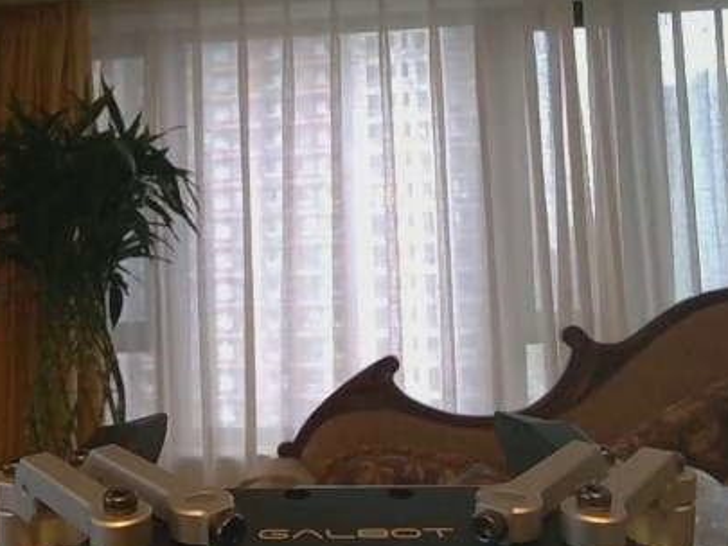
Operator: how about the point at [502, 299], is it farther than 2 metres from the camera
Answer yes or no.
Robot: Yes
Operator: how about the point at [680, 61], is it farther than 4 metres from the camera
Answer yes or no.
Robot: No
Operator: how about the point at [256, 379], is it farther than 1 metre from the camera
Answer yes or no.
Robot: Yes
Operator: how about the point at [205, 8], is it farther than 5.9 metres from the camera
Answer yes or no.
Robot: No
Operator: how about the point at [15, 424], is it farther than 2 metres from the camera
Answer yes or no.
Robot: Yes
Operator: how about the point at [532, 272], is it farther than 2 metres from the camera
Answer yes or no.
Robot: Yes
